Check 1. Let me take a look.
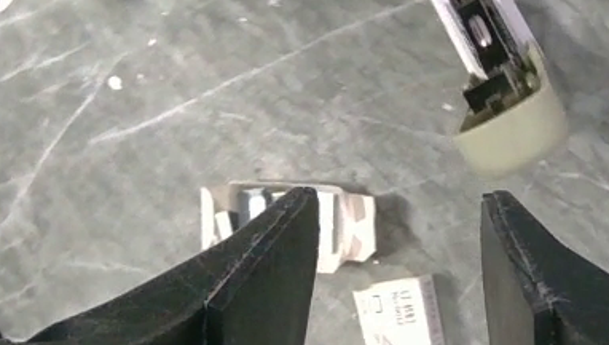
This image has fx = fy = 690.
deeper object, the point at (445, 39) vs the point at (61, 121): the point at (61, 121)
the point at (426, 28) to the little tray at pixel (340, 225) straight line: 9 centimeters
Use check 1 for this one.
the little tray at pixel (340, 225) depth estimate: 30 centimeters
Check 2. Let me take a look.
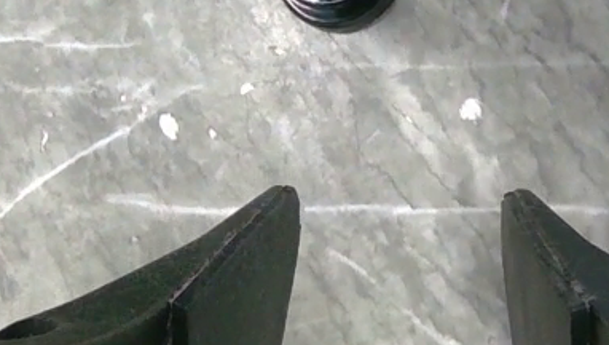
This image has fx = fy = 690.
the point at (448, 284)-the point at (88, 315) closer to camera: the point at (88, 315)
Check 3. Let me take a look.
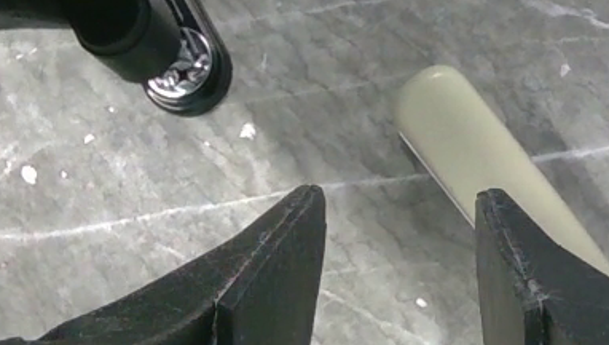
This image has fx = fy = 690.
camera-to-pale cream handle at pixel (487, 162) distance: 22 centimeters
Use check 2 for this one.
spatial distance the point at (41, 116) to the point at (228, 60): 7 centimeters
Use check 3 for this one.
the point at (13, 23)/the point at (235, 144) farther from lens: the point at (235, 144)
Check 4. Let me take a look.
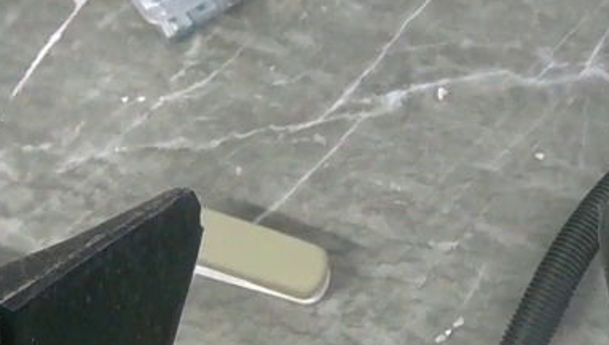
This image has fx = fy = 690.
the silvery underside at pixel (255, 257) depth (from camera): 39 centimeters
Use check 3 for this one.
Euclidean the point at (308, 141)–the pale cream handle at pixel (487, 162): 9 centimeters
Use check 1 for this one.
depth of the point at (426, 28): 29 centimeters
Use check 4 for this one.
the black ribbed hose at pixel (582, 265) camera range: 38 centimeters
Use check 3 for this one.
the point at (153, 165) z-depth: 30 centimeters
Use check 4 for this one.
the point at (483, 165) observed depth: 43 centimeters
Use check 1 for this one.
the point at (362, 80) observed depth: 31 centimeters
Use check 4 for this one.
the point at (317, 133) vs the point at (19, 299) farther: the point at (317, 133)
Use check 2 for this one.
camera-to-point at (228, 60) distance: 21 centimeters
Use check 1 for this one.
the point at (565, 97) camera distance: 27 centimeters
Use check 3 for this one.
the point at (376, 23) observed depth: 28 centimeters
